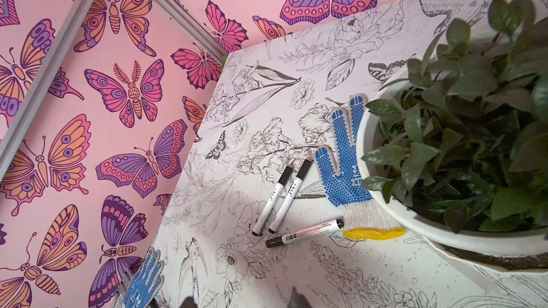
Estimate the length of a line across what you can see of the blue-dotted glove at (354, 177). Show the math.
True size ≈ 21.6 cm
Edge pixels: (335, 109), (372, 238)
Size in pixels = √((372 - 335)² + (238 - 109)²) = 134 px
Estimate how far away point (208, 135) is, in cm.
71.2
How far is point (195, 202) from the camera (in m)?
0.646
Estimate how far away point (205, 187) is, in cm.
63.4
